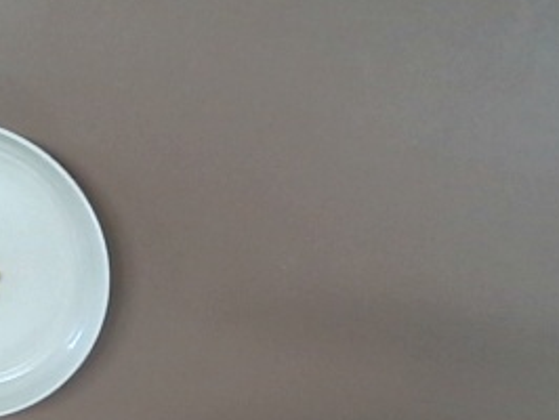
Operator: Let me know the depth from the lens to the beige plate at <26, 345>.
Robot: Approximately 52.5 centimetres.
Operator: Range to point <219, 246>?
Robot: Depth: 54.1 centimetres.
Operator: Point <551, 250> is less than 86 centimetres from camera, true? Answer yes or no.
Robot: Yes.
